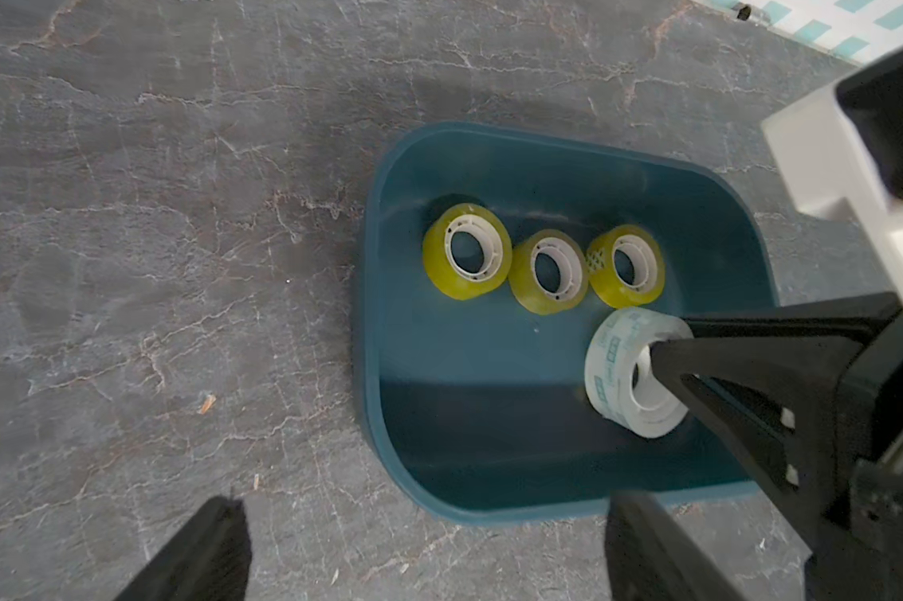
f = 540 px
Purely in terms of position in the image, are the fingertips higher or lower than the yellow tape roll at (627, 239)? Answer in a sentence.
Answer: In the image, the fingertips appear lower than the yellow tape roll at (627, 239).
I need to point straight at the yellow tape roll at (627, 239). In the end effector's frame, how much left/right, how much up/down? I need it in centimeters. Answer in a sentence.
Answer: Move the gripper 13.6 cm right and 7.4 cm down.
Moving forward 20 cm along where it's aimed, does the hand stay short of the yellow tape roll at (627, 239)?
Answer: yes
